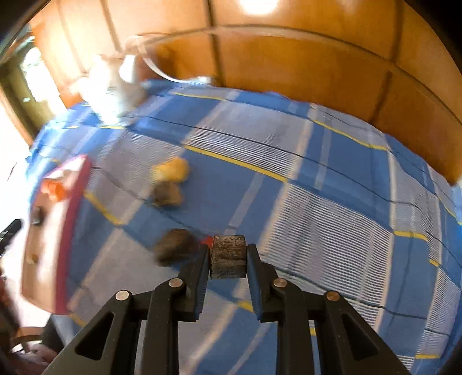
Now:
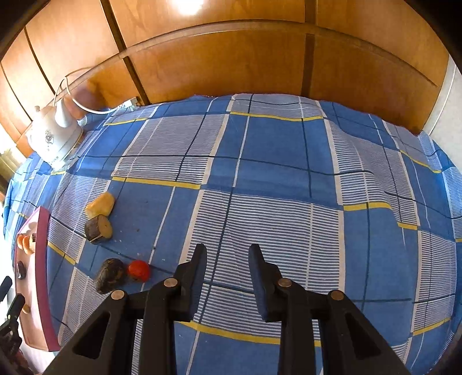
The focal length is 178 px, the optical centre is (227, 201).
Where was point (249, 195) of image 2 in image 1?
[328, 199]
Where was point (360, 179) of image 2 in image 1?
[409, 211]
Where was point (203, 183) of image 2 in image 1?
[288, 177]
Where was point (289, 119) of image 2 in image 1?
[360, 142]
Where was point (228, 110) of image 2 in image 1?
[308, 116]
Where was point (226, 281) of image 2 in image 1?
[303, 272]
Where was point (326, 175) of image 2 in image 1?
[384, 200]
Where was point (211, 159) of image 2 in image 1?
[295, 157]
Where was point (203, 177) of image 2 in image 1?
[288, 171]
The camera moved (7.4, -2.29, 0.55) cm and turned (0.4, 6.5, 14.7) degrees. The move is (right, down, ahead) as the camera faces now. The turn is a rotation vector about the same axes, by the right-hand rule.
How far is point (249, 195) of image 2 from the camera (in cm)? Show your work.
Match in image 1: (328, 199)
Lens distortion: too large to triangulate
Depth: about 20.6 cm
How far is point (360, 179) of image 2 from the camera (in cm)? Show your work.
Match in image 1: (409, 211)
Lens distortion: too large to triangulate
Depth: about 17.7 cm
